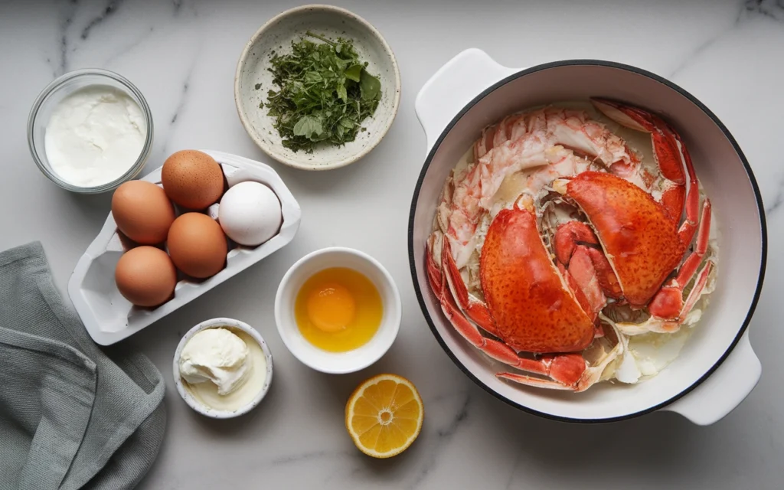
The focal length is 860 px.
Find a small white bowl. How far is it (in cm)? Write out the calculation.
Pixel: (322, 355)
Endpoints: (309, 253), (363, 367)
Size in pixels = √((363 - 309)² + (367 - 253)²) = 126 px
Physical size ≈ 9.1 cm
Depth = focal length × physical size / size in pixels = 860 × 9.1 / 126 = 62.1 cm
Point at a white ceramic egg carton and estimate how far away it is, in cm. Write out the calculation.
Pixel: (110, 247)
Endpoints: (77, 313), (288, 189)
Size in pixels = √((288 - 77)² + (313 - 189)²) = 245 px
Physical size ≈ 17.5 cm
Depth = focal length × physical size / size in pixels = 860 × 17.5 / 245 = 61.4 cm
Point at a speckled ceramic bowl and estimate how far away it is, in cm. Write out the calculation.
Pixel: (187, 392)
Endpoints: (207, 416), (236, 320)
Size in pixels = √((236 - 207)² + (416 - 320)²) = 100 px
Physical size ≈ 7.3 cm
Depth = focal length × physical size / size in pixels = 860 × 7.3 / 100 = 62.8 cm
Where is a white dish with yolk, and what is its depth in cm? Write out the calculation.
Pixel: (336, 309)
Endpoints: (302, 258), (372, 363)
Size in pixels = √((372 - 302)² + (363 - 258)²) = 126 px
Physical size ≈ 9.3 cm
Depth = focal length × physical size / size in pixels = 860 × 9.3 / 126 = 63.5 cm
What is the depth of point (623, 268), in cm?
59.0
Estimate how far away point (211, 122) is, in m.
0.67
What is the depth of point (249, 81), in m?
0.66
